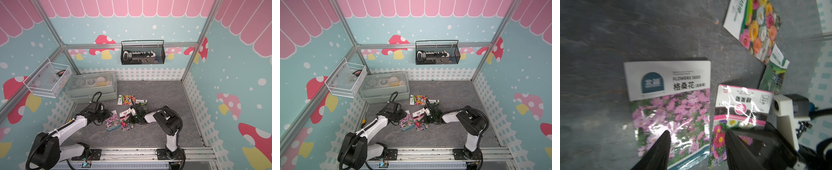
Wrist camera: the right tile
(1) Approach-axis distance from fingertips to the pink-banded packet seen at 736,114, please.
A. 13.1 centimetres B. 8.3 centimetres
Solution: B.
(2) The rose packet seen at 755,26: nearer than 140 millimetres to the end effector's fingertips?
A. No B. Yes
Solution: A.
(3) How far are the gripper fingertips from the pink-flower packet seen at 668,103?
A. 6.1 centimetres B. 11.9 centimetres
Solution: A.
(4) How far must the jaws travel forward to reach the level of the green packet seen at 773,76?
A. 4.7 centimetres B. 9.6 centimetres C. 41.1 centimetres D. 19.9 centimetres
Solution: D.
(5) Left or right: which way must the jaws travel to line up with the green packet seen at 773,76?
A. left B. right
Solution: B.
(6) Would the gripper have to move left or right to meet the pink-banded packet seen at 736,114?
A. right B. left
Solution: A.
